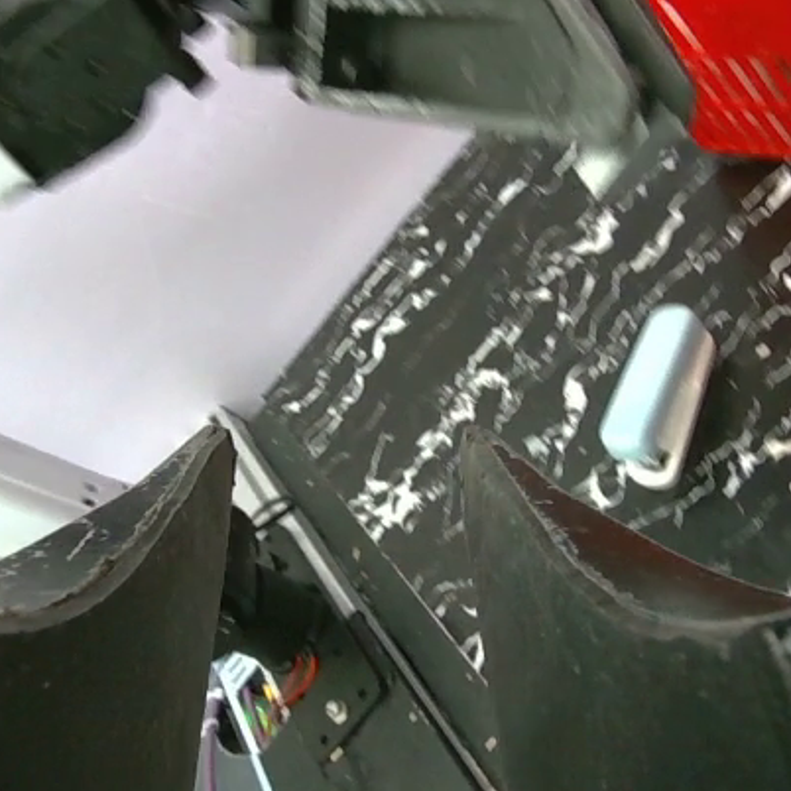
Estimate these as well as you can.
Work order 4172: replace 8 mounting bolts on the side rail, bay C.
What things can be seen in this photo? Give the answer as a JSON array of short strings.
["gripper fingers", "black and white marbled surface", "light blue rounded object", "red slotted plastic item", "coloured wires", "white panel", "metal rail"]

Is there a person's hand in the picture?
No, there is no hand in view.

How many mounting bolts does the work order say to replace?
The work order says to replace 8 mounting bolts.

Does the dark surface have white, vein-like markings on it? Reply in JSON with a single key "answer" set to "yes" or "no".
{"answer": "yes"}

What is the longest measurement of the object seen at (656, 390)?
10.7 cm.

